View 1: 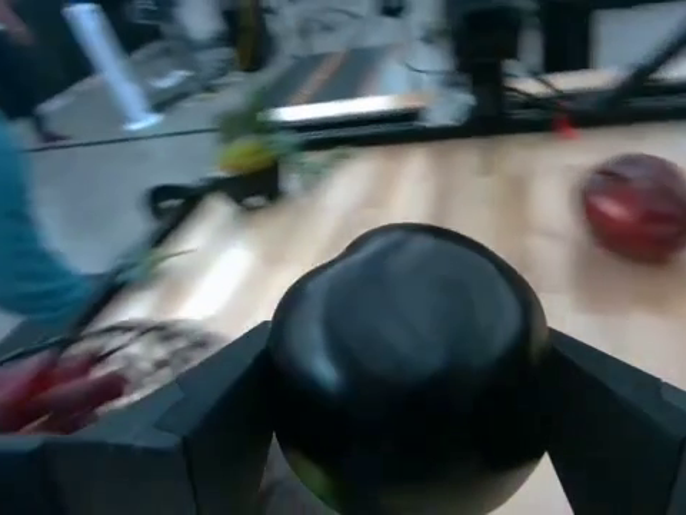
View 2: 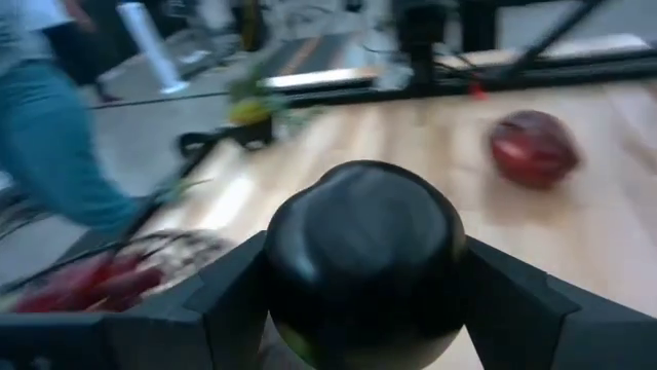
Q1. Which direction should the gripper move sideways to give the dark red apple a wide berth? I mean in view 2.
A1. left

